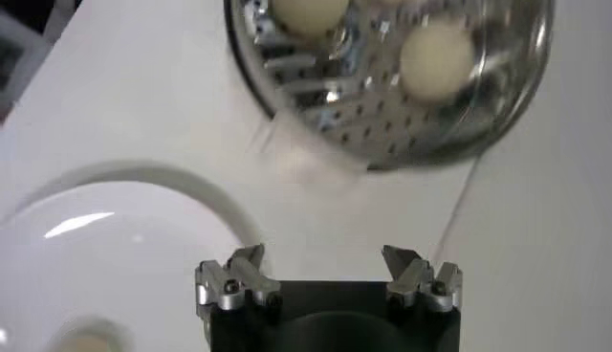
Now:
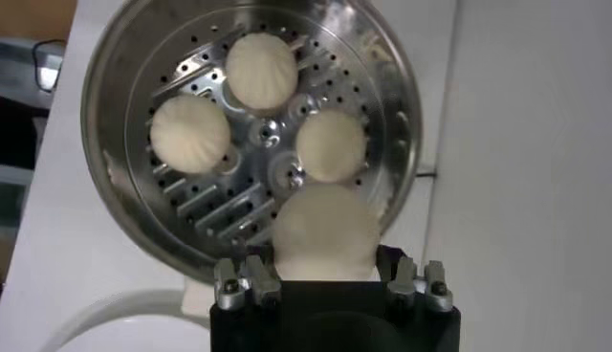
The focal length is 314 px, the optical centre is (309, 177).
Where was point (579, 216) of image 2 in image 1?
out of view
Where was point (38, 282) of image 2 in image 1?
[55, 120]
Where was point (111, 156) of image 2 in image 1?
out of view
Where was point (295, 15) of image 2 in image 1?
out of view
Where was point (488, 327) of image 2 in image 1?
[528, 286]
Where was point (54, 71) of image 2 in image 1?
out of view
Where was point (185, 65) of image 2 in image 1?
out of view
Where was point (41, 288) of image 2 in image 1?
[56, 127]
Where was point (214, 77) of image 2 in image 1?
out of view
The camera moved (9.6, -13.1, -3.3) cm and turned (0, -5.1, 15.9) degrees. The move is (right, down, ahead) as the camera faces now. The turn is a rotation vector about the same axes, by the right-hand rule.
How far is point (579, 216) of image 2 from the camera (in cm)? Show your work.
Same point in image 1: out of view, so can't triangulate
Estimated depth ≈ 29.5 cm
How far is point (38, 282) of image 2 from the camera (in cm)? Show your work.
Same point in image 1: (55, 120)
Lens distortion: small
With the camera's turn undone = (55, 120) rotated by (0, 5.1, -15.9) degrees = (93, 187)
Disparity in y = 187 − 282 = -95 px
Pixels from centre = 187 − 177 = 10 px
Depth = (focal length × move down − pixels from centre × move ahead) ÷ disparity = (314 × (-13.1) − 10 × (-3.3)) ÷ (-95) = (-4113.4 − (-33)) ÷ (-95) = -4080.4 ÷ (-95) = 43.0 cm
